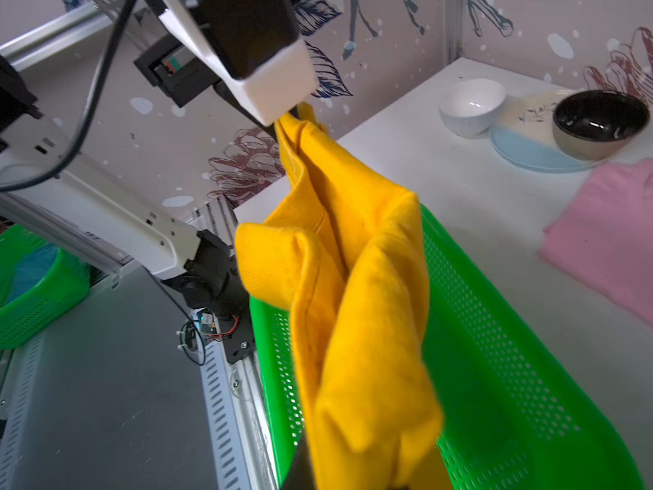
Query: How far is the point at column 320, row 474 from me, looking through this camera? Report lengths in millimeters.
Result: The depth is 59mm.
Query: Along the viewing direction, how far away is the point at column 400, row 150? Report lengths in millimeters.
Result: That's 591mm.
Query: Of the point at column 193, row 440 and the point at column 649, row 369, which sits deeper in the scene?
Result: The point at column 193, row 440 sits farther back.
Query: Where along the depth axis is the point at column 80, row 275, counting from the camera? Report lengths in millimeters.
Result: 623mm from the camera.
